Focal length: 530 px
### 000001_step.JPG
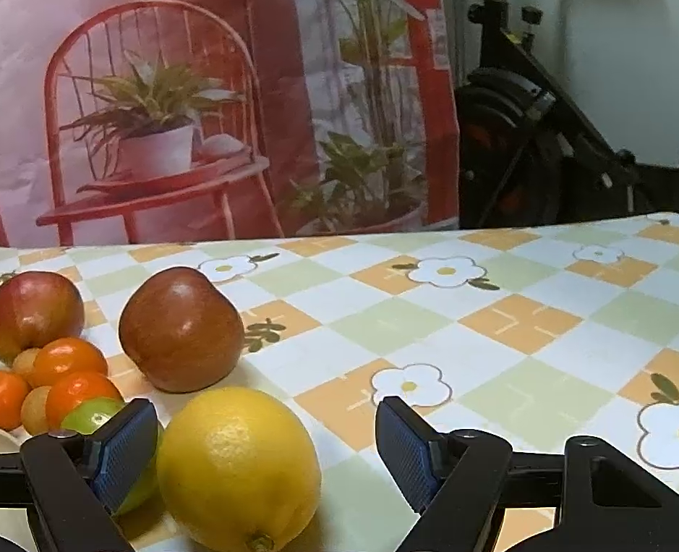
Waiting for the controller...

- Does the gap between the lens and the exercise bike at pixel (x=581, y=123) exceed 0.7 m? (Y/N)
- Y
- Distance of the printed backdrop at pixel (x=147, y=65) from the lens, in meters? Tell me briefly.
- Roughly 0.962 m from the viewpoint.
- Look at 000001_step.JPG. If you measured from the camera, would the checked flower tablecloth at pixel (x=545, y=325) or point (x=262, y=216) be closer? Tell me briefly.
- The checked flower tablecloth at pixel (x=545, y=325) is closest.
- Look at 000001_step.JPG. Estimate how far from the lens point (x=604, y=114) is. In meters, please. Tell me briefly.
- 1.380 m, roughly.
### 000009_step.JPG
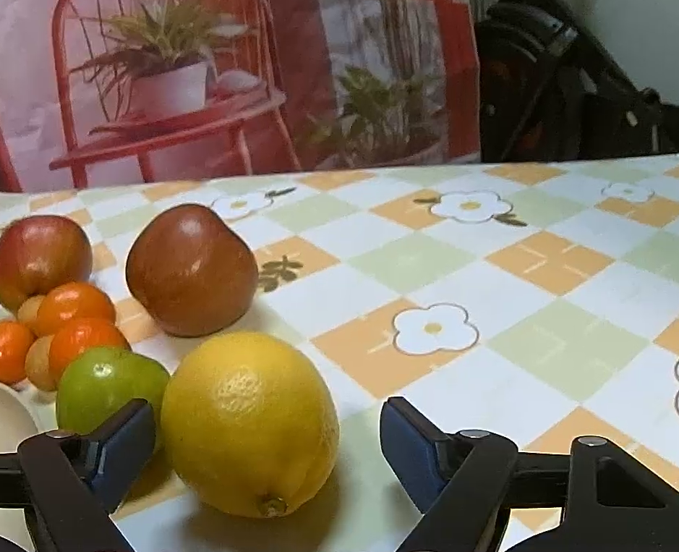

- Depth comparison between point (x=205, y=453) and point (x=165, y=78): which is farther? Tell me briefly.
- That's point (x=165, y=78).
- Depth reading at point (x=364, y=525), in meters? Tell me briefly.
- Roughly 0.172 m.
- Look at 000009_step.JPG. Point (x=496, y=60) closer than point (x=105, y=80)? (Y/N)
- N
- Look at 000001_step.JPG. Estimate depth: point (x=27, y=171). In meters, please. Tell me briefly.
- 0.893 m or so.
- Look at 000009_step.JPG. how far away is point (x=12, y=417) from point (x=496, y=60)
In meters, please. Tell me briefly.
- ~1.423 m
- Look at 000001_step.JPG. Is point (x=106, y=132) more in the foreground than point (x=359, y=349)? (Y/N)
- N
